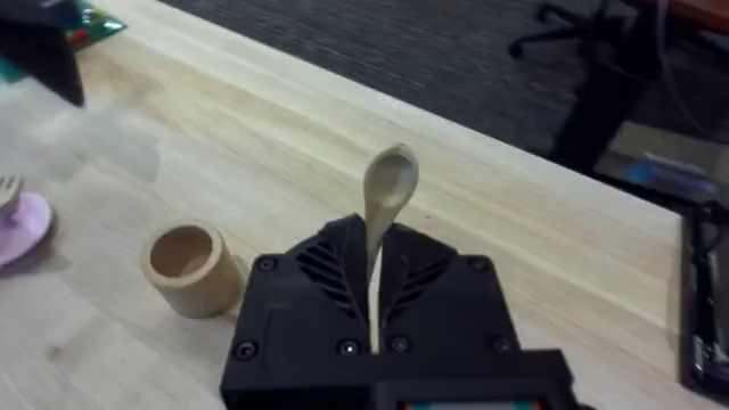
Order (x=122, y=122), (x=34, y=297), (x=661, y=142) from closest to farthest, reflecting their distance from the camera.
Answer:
1. (x=34, y=297)
2. (x=122, y=122)
3. (x=661, y=142)

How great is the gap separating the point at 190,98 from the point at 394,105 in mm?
239

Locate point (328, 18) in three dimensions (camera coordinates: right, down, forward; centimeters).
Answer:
(-21.2, -93.9, 216.6)

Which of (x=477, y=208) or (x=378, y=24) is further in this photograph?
(x=378, y=24)

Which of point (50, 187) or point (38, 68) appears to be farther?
point (50, 187)

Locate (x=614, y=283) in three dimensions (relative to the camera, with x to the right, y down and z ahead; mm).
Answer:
(216, 74, 368)

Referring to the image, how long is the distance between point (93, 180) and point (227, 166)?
0.13 m

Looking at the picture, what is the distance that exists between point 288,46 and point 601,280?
1932 mm

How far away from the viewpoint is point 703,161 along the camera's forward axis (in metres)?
1.53

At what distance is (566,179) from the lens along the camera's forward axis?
0.44 metres

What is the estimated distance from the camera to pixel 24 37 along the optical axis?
30.7 cm

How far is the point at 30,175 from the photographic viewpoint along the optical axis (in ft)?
1.34

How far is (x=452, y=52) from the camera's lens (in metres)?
2.04

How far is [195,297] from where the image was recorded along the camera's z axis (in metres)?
0.30

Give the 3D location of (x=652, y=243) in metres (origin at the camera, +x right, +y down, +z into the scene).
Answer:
(0.268, 0.042, 0.395)

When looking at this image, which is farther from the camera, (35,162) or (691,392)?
(35,162)

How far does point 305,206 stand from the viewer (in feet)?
1.32

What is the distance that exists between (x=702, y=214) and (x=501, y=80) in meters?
1.65

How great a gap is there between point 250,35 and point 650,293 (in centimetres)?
207.6

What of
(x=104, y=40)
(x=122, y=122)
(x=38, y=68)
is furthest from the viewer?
(x=104, y=40)

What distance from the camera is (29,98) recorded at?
47.4 cm

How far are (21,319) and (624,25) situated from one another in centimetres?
251.5

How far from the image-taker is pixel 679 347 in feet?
1.10
